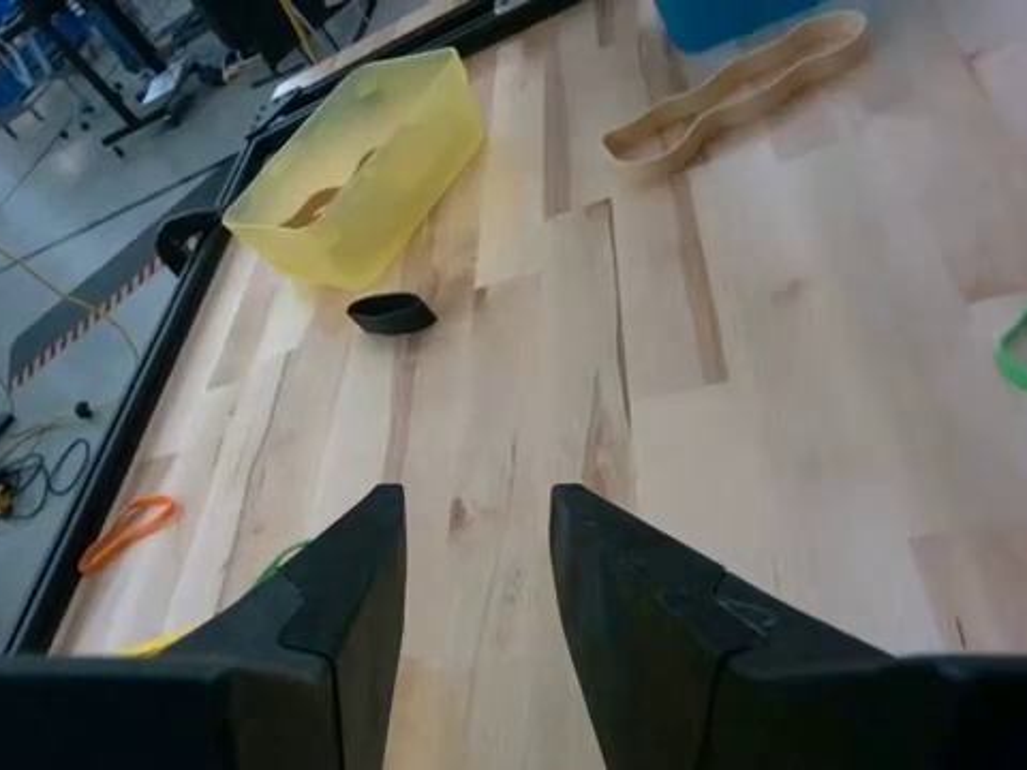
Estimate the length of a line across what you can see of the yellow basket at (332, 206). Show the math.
Physical size ≈ 19.1 cm
Edges: (280, 268), (460, 67)
Size in pixels = √((460 - 280)² + (268 - 67)²) = 270 px
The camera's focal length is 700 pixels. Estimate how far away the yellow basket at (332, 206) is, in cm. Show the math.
Distance = focal length · physical size / size in pixels = 700 · 19.1 / 270 = 49.5 cm
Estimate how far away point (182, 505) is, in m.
0.442
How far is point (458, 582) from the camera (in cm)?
30.4
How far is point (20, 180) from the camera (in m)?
5.161
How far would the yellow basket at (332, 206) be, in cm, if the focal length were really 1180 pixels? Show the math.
Distance = focal length · physical size / size in pixels = 1180 · 19.1 / 270 = 83.5 cm
